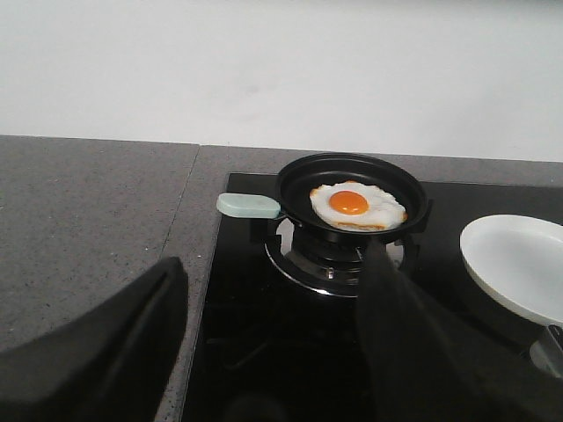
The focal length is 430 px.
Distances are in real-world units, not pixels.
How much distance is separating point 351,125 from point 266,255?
324 mm

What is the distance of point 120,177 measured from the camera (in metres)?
0.65

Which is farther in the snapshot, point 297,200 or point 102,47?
point 102,47

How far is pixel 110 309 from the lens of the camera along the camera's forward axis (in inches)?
3.39

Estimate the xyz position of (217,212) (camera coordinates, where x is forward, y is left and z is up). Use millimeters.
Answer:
(581, 87, -28)

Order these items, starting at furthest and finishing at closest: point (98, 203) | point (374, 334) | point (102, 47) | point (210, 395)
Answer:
1. point (102, 47)
2. point (98, 203)
3. point (210, 395)
4. point (374, 334)

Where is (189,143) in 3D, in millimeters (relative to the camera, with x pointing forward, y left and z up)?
(754, 162, 83)

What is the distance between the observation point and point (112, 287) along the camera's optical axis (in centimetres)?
45.5

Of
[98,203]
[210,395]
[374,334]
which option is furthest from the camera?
[98,203]

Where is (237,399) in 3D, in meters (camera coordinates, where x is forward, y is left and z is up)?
(0.352, 0.037, -0.169)

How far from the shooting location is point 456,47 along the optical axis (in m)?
0.66

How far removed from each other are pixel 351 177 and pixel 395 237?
0.13 metres

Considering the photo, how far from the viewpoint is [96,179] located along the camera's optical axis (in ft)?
2.09

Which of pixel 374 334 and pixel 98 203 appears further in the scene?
pixel 98 203

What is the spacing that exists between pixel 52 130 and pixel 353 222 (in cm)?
56.8

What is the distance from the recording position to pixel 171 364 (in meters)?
0.11

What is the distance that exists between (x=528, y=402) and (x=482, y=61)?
706 millimetres

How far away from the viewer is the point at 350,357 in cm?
39.1

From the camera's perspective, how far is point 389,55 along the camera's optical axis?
66.8cm

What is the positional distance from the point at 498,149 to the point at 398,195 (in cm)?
36.3

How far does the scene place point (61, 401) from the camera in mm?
63

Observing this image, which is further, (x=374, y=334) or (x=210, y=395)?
(x=210, y=395)

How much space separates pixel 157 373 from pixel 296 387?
29.7cm
